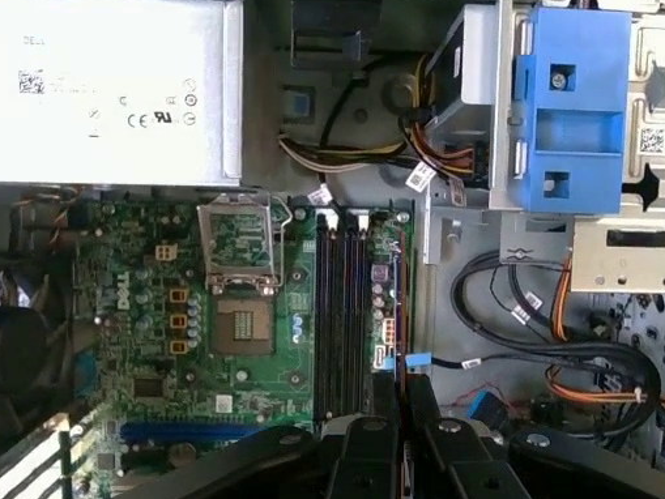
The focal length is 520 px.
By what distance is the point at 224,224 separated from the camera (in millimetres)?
366

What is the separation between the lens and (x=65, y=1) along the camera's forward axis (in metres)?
0.215

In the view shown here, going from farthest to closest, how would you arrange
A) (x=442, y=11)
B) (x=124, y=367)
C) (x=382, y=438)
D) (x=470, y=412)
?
(x=124, y=367), (x=470, y=412), (x=442, y=11), (x=382, y=438)

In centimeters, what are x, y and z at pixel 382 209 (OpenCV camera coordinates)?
(3.5, -2.8, 36.3)

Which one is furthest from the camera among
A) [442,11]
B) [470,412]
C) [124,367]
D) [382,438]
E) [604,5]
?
[124,367]

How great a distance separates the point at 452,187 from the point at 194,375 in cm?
22.6

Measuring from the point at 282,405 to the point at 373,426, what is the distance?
10.71 inches

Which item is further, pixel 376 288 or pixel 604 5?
pixel 376 288

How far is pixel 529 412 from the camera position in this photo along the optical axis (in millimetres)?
369

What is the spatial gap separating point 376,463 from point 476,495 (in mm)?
21

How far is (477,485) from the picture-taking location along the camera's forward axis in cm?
8.9

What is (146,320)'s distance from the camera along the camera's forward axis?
370 millimetres

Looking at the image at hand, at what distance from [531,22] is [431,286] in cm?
21.4

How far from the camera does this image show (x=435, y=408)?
0.137 meters

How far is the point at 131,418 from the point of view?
38.3 centimetres

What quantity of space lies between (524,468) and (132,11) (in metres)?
0.218

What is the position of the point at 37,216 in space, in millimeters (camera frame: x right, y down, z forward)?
(-174, -20, 314)

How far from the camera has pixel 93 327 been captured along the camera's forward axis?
37.4 cm

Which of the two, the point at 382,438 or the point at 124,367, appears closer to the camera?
the point at 382,438

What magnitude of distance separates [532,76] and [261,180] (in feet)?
0.471

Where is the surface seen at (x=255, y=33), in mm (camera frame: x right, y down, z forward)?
(-36, -101, 244)

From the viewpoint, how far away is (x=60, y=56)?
217 millimetres

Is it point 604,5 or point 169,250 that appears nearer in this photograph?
point 604,5
